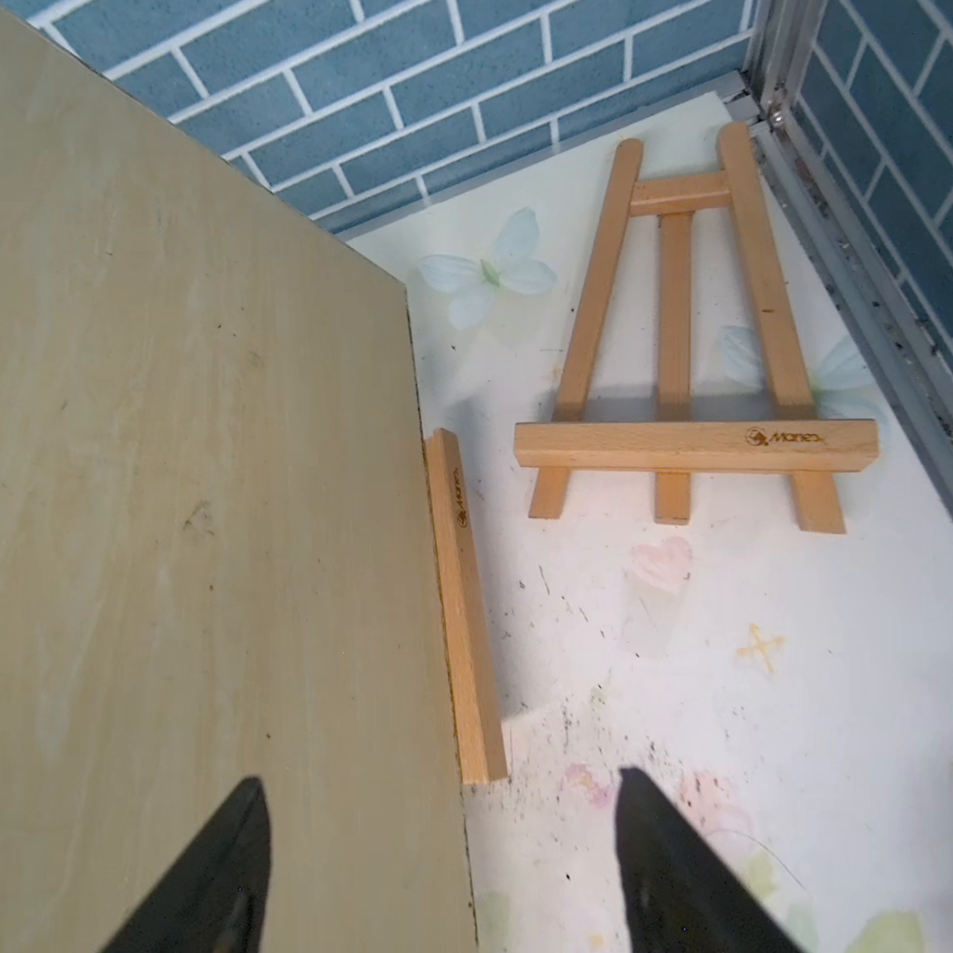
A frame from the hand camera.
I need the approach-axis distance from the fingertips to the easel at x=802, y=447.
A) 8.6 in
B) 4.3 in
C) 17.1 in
A

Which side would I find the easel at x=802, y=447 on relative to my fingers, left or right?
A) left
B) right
B

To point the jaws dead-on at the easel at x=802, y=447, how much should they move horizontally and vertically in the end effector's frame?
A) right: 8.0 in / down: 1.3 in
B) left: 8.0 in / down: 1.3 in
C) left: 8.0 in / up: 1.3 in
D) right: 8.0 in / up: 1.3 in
A

